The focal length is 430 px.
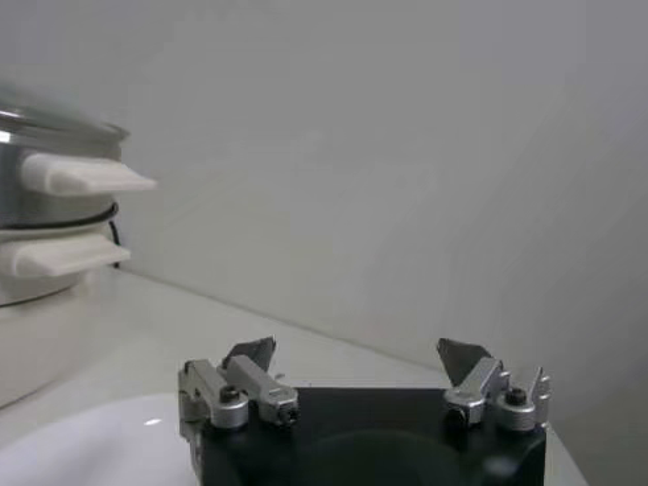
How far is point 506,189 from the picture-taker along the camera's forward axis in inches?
21.31

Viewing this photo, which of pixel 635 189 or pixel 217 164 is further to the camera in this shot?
pixel 217 164

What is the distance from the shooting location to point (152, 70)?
0.631 metres

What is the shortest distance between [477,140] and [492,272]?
172mm

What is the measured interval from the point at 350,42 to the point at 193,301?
1.364 ft

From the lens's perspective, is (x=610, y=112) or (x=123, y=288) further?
(x=123, y=288)

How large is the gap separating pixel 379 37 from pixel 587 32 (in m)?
0.246

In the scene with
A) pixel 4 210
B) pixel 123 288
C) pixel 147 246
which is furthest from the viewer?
pixel 147 246

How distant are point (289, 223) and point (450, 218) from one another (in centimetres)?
22.1

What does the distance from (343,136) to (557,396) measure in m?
0.455

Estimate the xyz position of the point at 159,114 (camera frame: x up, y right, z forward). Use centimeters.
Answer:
(18.8, -24.1, 63.9)

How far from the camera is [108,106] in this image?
0.652 m

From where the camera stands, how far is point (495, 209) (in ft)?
1.798

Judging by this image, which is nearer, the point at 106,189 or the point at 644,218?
the point at 106,189

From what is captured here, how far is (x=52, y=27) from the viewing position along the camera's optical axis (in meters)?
0.650

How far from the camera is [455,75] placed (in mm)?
535

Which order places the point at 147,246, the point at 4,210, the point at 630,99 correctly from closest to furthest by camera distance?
the point at 4,210 → the point at 630,99 → the point at 147,246

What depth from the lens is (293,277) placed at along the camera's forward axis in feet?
2.046

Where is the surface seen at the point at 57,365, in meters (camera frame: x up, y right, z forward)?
(-0.101, -0.221, 0.362)

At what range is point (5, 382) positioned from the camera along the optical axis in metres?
0.318

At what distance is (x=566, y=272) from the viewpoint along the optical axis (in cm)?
54.2

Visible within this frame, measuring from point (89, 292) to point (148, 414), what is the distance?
12.1 centimetres

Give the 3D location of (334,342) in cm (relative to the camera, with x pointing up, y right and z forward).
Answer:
(-14.0, 1.5, 60.7)
